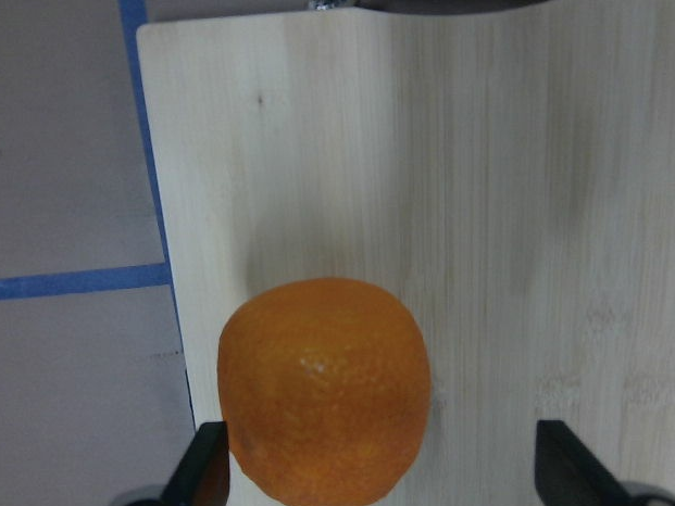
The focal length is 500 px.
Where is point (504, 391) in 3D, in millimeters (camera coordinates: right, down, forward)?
(72, 59, 216)

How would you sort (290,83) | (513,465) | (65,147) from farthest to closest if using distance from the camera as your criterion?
(513,465), (65,147), (290,83)

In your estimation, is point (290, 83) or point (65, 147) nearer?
point (290, 83)

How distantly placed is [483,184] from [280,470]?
0.12 meters

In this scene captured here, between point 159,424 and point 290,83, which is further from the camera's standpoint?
point 159,424

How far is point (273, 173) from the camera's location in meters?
0.19

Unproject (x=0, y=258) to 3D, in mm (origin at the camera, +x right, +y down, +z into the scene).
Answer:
(-145, 3, 217)

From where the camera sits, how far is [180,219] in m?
0.20

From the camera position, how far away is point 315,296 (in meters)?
0.17

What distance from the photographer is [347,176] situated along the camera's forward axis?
19.3cm

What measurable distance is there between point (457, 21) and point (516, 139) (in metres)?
0.05

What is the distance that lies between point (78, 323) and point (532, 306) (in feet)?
0.64

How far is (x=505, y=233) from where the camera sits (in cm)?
19.8

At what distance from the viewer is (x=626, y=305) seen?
0.676 ft

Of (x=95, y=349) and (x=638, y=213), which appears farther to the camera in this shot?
(x=95, y=349)

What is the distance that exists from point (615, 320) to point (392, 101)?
0.421ft

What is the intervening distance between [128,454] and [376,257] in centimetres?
15.5

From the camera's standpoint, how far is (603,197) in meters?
0.19

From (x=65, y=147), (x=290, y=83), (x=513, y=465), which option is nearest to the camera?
(x=290, y=83)

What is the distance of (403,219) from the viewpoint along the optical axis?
19.7 centimetres

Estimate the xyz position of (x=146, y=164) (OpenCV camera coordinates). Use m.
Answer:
(-0.078, -0.036, 0.206)

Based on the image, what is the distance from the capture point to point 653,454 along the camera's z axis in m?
0.23

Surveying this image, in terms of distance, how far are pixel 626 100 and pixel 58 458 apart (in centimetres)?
29.3
